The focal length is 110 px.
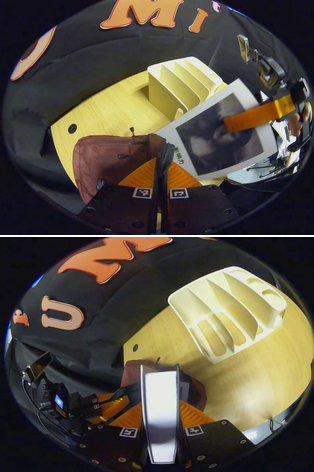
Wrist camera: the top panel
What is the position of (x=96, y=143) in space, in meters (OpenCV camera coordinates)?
(-0.182, 0.087, 0.269)

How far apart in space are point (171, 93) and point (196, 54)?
742mm

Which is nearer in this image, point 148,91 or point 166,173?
point 166,173

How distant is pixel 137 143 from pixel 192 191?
0.813 ft

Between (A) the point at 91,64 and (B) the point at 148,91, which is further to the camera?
(B) the point at 148,91

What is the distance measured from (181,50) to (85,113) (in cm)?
76.1

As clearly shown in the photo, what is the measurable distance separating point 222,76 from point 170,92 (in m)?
1.142

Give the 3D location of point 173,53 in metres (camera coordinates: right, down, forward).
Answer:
(0.106, -0.494, 0.583)

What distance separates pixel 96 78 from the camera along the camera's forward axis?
0.400m

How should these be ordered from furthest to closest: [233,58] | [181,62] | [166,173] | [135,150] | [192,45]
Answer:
[233,58], [192,45], [181,62], [135,150], [166,173]

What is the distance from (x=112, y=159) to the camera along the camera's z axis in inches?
10.23

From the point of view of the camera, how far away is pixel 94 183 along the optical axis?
20.2 centimetres

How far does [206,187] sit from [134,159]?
242 millimetres

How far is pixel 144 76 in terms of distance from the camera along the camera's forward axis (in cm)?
62.5

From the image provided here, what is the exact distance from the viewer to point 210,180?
0.309 m

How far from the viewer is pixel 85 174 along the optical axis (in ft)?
0.692

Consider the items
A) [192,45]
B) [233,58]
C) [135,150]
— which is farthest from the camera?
[233,58]

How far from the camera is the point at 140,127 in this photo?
423 mm

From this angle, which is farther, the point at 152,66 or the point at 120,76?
the point at 120,76

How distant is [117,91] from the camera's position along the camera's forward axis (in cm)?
53.2

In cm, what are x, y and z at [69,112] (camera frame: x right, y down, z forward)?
(-48.3, -3.3, 42.6)

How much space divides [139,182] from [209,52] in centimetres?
124.7

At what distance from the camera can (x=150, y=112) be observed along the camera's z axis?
0.469m
